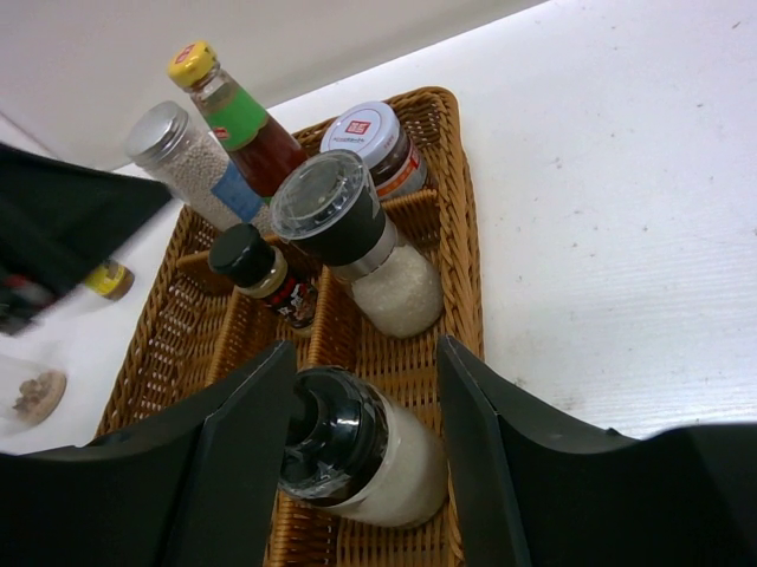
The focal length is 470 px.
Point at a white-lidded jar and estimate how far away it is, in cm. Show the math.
Location: (369, 130)
Endpoints: (339, 115), (424, 184)
Size in pixels = sqrt((424 - 339)^2 + (184 - 115)^2) = 109 px
Real size: about 8.2 cm
Distance from the camera = focal length * real size / size in pixels = 470 * 8.2 / 109 = 35.4 cm
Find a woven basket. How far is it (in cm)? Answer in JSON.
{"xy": [174, 349], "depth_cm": 41.7}
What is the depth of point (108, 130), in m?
0.757
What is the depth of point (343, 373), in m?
0.212
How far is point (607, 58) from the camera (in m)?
0.410
